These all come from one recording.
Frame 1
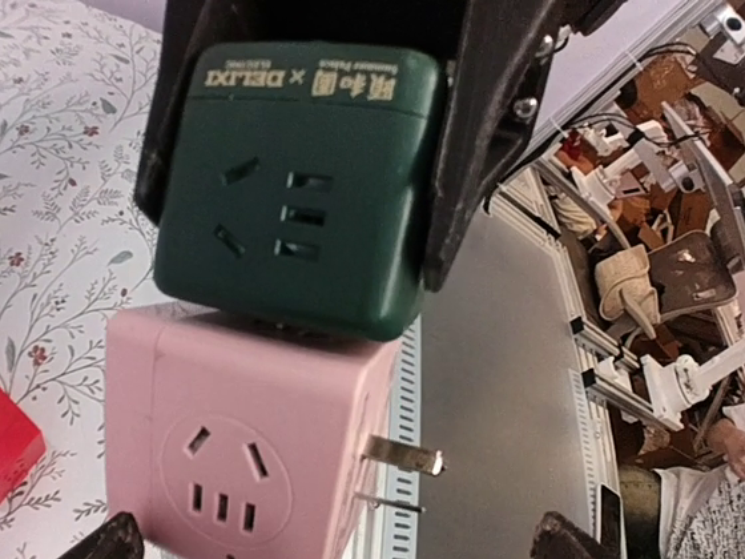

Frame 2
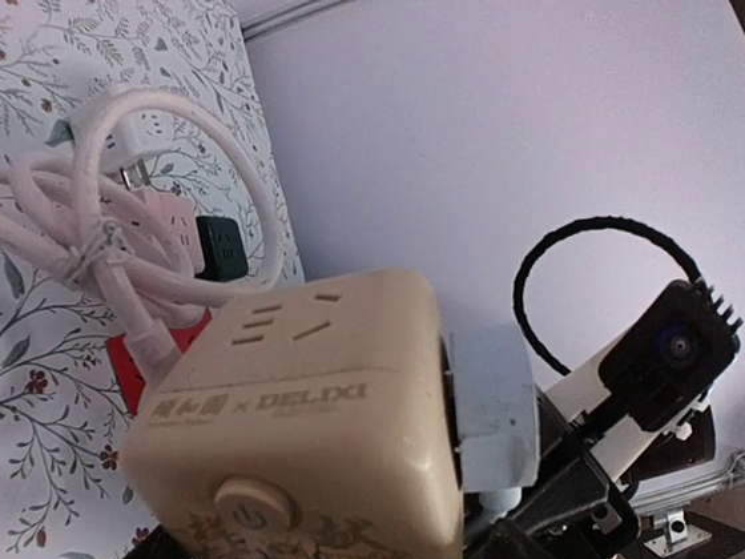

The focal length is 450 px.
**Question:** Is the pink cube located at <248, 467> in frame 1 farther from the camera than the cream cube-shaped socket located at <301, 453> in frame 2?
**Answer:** Yep.

